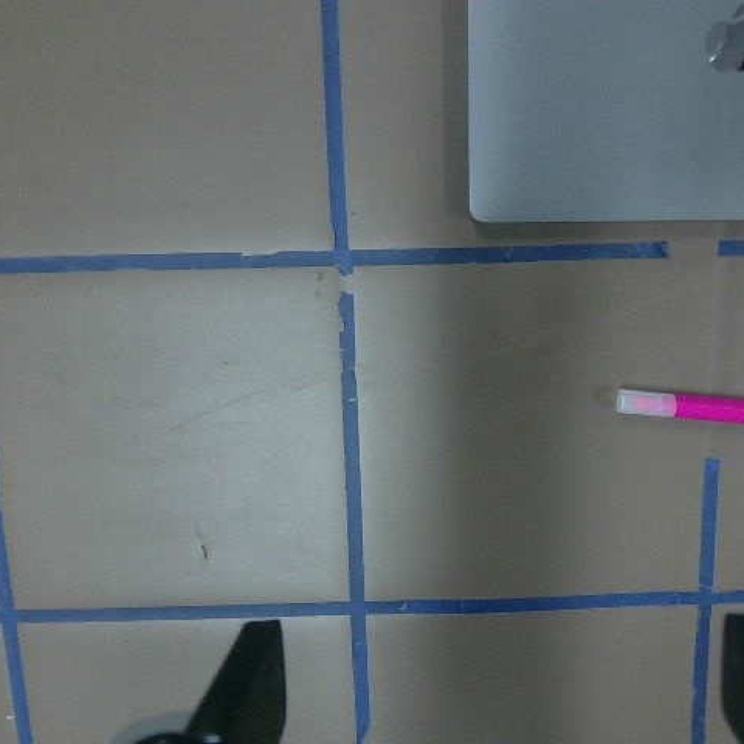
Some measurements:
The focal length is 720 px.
the notebook lateral offset (millimetres): right by 143
the pen lateral offset (millimetres): right by 165
gripper-frame vertical shift to the notebook (millimetres): up by 186
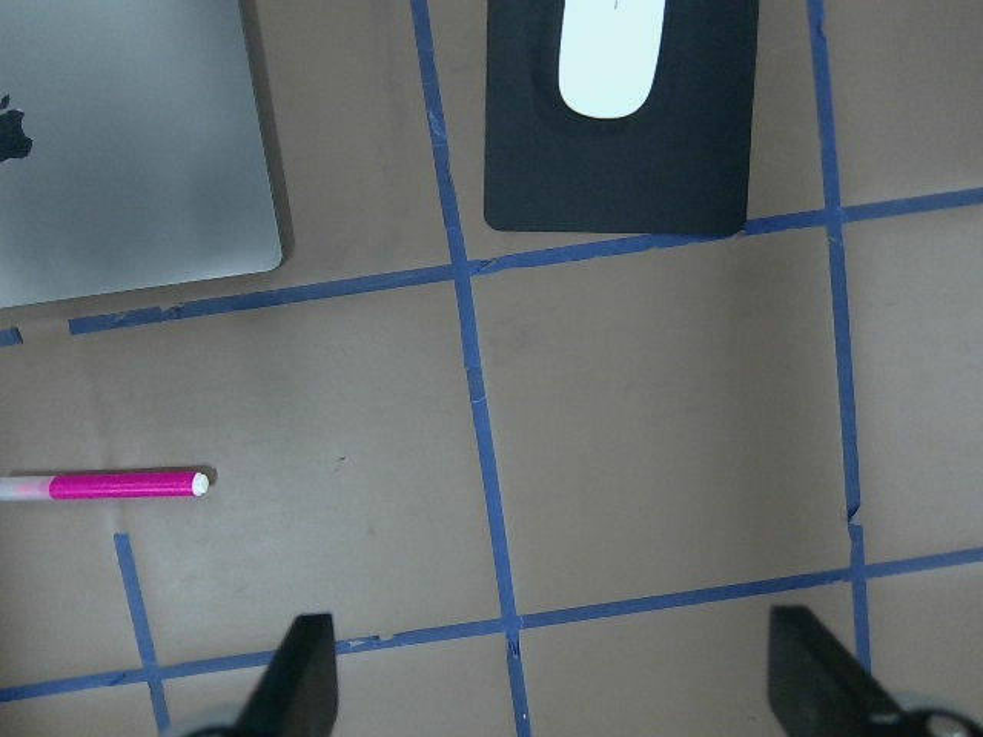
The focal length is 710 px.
the mouse lateral offset (millimetres): right by 57
gripper-frame vertical shift to the mouse (millimetres): up by 217
